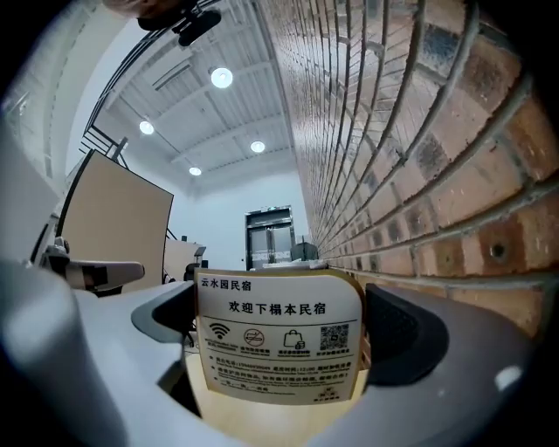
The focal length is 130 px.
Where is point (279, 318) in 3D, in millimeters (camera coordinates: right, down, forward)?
(0, 62, 72)

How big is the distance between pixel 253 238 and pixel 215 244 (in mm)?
1639

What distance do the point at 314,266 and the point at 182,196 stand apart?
6.435 metres

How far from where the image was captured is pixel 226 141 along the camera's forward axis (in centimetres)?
466.8

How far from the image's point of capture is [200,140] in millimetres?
4316

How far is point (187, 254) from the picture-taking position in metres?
3.212

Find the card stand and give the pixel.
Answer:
(277, 344)

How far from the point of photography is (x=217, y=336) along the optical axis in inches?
2.81

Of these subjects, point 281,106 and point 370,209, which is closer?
point 370,209

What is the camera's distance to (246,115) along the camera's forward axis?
383.3 centimetres

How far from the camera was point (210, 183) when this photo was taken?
580.3 centimetres

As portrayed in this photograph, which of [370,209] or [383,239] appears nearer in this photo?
[383,239]

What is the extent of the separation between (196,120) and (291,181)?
165.95 inches

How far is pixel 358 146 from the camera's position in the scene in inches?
11.43

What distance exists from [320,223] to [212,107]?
494.4cm

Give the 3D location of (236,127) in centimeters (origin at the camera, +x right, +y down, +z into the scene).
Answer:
(-158.0, -352.3, 418.8)

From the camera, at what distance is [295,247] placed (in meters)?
2.226

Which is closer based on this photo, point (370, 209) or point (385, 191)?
point (385, 191)
